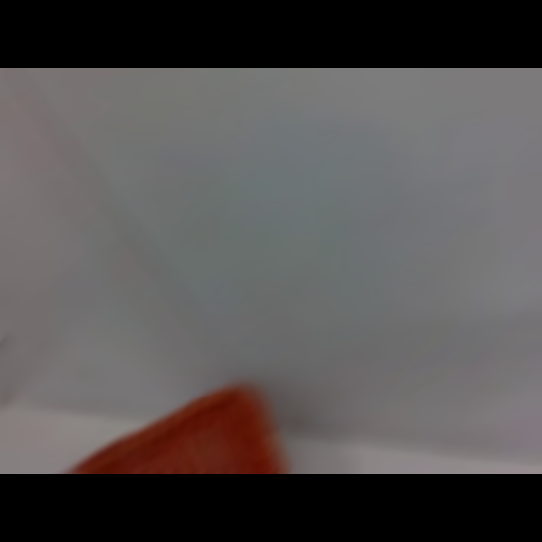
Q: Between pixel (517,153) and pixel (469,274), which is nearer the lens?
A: Pixel (517,153)
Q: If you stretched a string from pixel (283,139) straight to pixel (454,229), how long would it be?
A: Roughly 100 mm
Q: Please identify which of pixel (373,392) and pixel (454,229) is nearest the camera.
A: Pixel (454,229)
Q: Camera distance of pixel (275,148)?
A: Roughly 276 mm
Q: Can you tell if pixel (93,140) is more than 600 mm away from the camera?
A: No
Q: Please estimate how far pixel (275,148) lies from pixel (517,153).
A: Roughly 118 mm
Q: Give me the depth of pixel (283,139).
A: Roughly 270 mm
